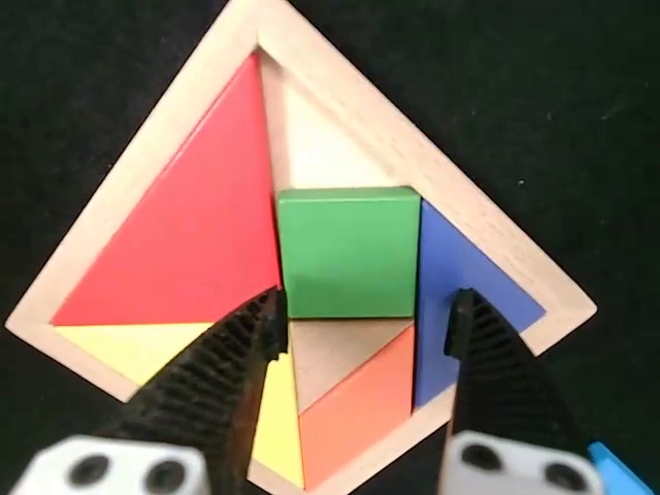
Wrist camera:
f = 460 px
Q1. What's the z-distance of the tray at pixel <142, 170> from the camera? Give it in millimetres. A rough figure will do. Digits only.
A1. 117

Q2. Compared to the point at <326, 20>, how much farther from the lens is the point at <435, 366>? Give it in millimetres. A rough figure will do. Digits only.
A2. 34

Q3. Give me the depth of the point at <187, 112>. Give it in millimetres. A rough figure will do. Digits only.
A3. 110

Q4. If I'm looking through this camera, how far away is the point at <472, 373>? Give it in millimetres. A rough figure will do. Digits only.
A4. 95

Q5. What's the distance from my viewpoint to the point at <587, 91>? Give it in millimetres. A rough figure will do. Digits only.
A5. 111

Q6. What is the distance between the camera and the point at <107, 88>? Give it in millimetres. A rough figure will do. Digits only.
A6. 112

